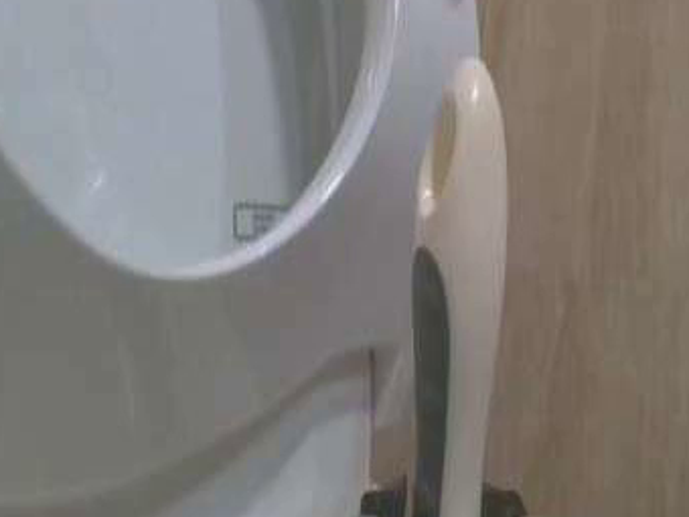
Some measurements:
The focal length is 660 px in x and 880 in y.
If I'm looking through this camera, how far away is the spot at (219, 274)? No need to be exact. Reply in plain English. The spot at (219, 274) sits about 252mm away.
I need the actual distance from the spot at (617, 13) to the spot at (254, 1), not the on-screen one. No need to be exact. Reply in plain English. 407mm or so.
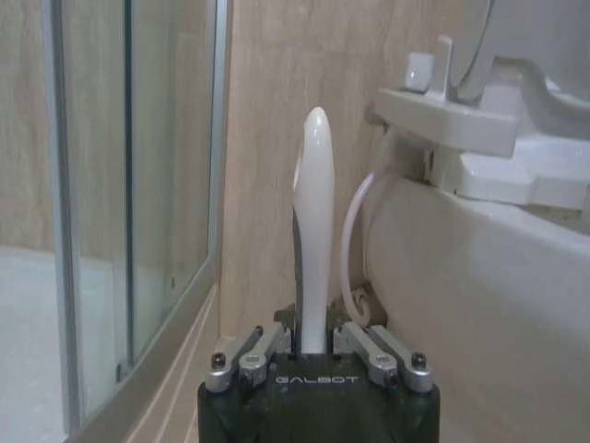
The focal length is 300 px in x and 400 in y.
If I'm looking through this camera, how far away is the spot at (253, 171)? No need to be exact. Reply in plain English. The spot at (253, 171) sits about 810mm away.
I need the actual distance from the spot at (555, 294) to the spot at (418, 317), not the on-screen one. No need to be exact. Reply in plain English. 223mm or so.
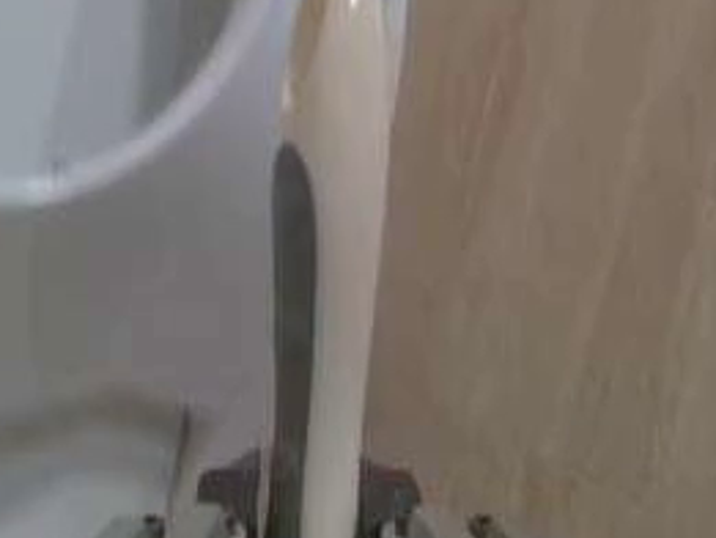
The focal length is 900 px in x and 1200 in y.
If I'm looking through this camera, how far away is the spot at (478, 234)? No need to be exact. Reply in plain English. The spot at (478, 234) sits about 712mm away.
I need the actual distance from the spot at (525, 440) to the spot at (64, 218), not the on-screen one. No need to be exact. Reply in plain English. 448mm or so.
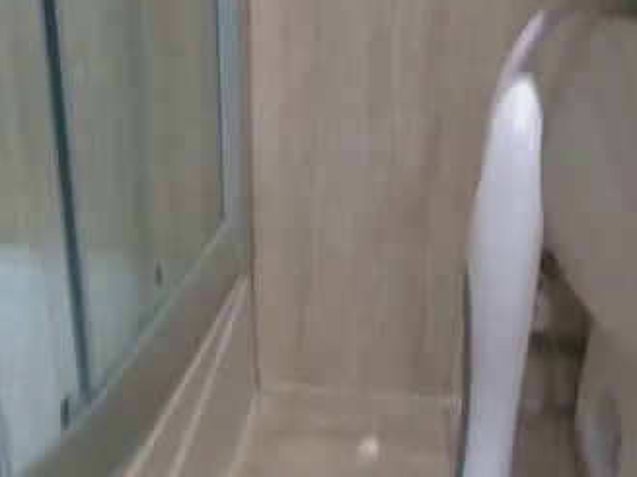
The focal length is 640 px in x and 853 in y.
If I'm looking through this camera, how far away is the spot at (265, 69)? No need to be exact. Reply in plain English. The spot at (265, 69) sits about 871mm away.
I need the actual distance from the spot at (6, 145) to the spot at (295, 224), not the on-screen one. No need to be exact. Reply in plain English. 480mm or so.
